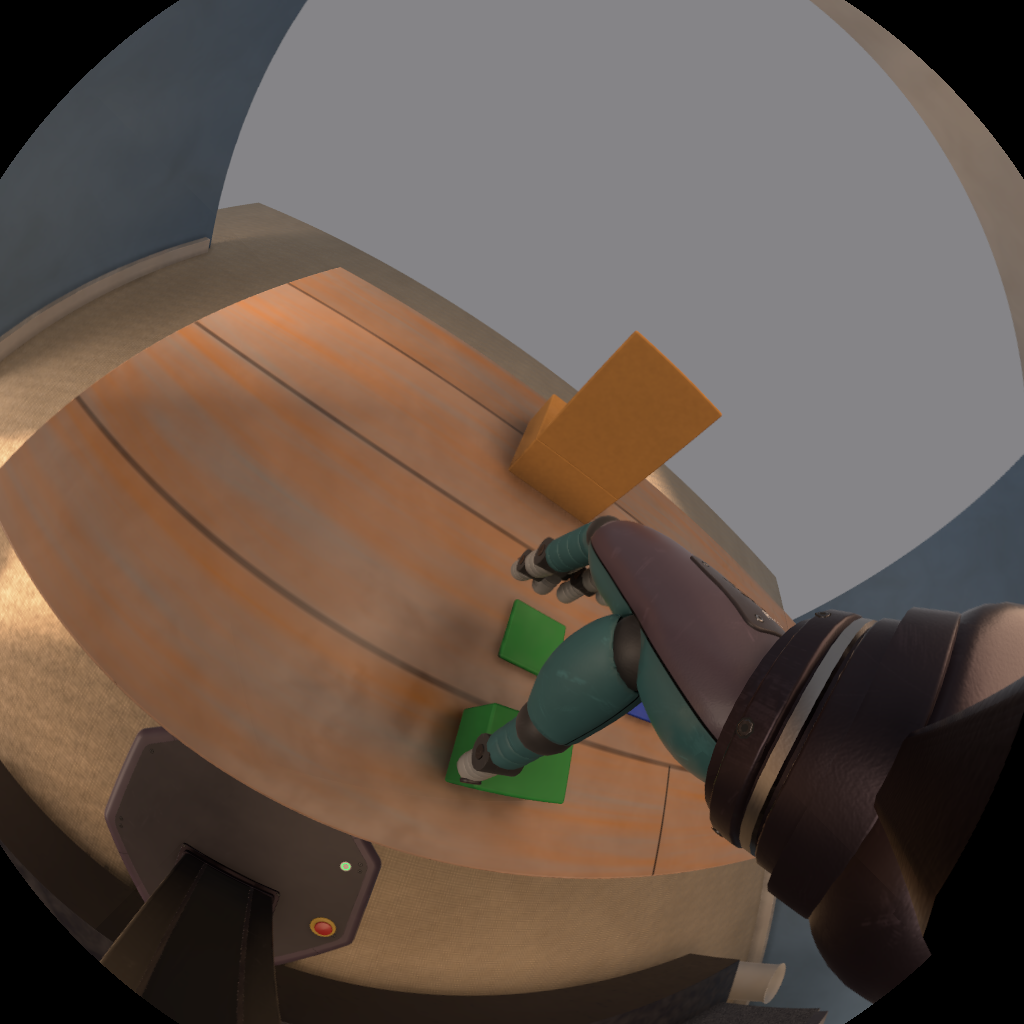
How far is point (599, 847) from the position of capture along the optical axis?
18.7 cm

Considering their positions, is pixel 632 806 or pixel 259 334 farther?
pixel 259 334

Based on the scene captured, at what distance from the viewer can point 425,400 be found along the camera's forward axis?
0.344m

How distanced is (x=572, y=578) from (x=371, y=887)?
0.728 m

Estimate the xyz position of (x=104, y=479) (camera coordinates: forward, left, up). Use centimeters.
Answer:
(13.2, 26.6, 2.1)

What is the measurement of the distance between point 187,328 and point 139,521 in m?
0.208

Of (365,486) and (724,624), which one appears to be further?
(365,486)

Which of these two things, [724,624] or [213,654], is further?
[213,654]

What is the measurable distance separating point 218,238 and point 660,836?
3.083 m

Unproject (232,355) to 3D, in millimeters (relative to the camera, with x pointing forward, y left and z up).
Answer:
(238, 246, 138)

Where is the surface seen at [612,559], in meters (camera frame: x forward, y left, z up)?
(0.114, -0.032, -0.015)

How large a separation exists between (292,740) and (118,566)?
0.144m

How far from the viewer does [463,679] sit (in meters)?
0.219

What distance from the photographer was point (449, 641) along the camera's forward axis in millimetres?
229

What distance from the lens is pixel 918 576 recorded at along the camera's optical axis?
1.304 metres

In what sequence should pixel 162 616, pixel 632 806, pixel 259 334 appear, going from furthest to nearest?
pixel 259 334 → pixel 632 806 → pixel 162 616

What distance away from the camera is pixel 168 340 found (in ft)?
0.659

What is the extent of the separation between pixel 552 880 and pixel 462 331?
2707 millimetres

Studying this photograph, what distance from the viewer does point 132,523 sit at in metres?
0.138

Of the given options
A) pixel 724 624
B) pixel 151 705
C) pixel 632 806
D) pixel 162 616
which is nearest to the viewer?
pixel 724 624

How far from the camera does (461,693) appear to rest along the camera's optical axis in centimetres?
21.3

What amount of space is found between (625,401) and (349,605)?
9.81 inches

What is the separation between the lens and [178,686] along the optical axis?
4.70 inches
